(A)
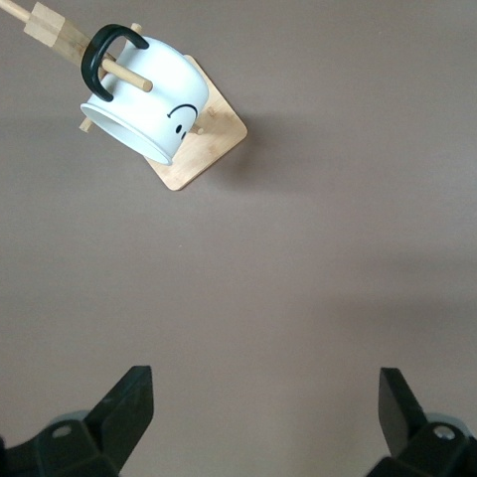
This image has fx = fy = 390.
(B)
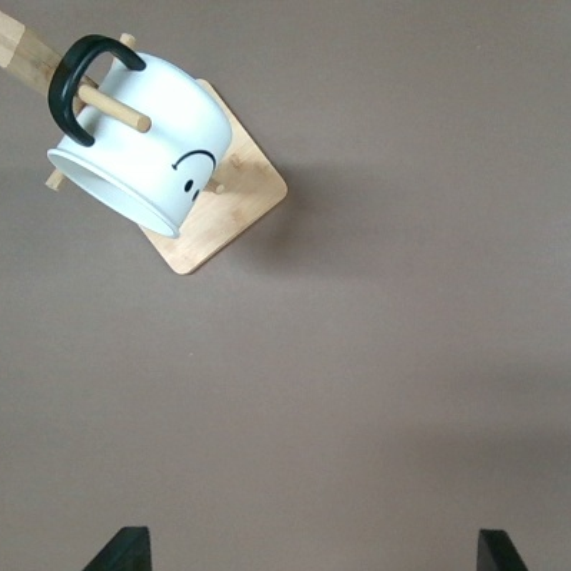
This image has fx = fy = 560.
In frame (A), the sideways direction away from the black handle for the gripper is right.
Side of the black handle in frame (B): left.
